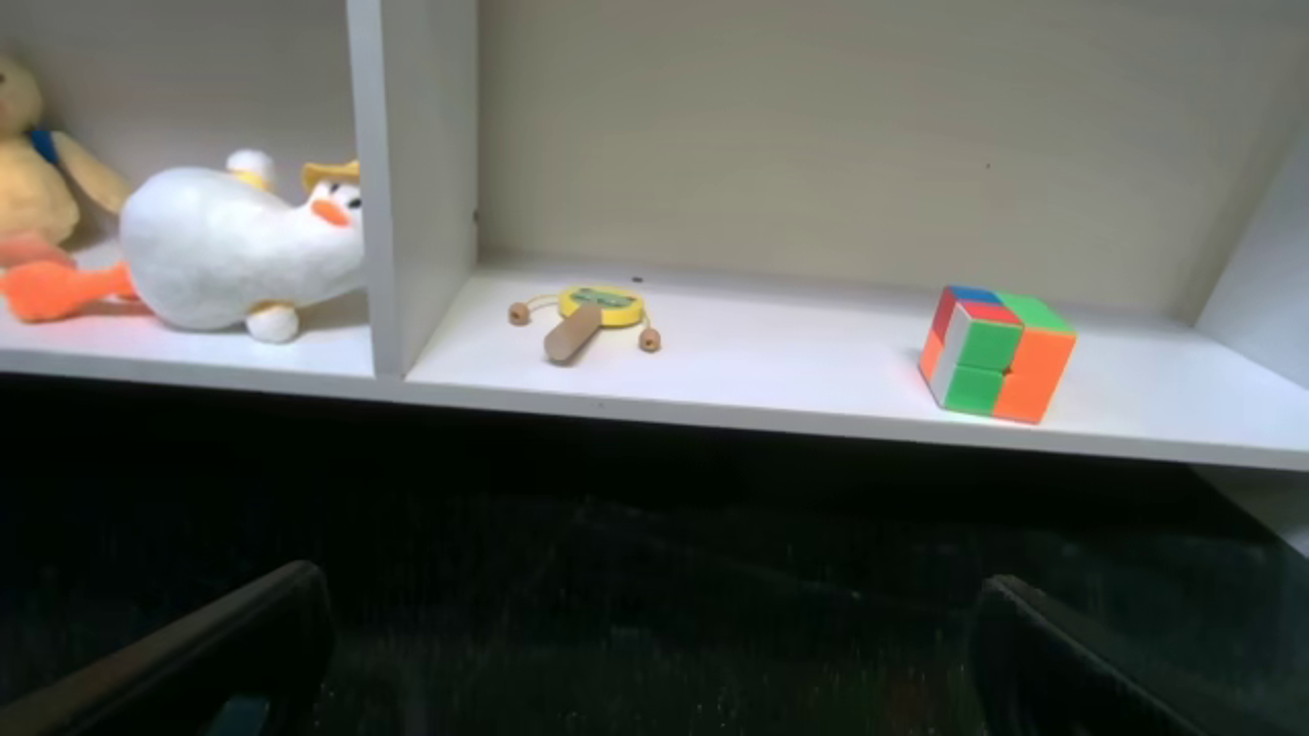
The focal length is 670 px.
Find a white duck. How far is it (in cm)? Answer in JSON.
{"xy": [238, 256], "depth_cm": 29.6}
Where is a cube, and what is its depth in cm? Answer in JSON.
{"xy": [997, 350], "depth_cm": 31.5}
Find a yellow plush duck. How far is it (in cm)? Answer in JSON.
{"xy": [37, 152], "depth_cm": 36.5}
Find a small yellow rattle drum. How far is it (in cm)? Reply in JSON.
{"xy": [598, 307], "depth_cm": 37.4}
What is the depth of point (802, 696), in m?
0.28
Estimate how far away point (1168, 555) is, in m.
0.39
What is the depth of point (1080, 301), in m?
0.51
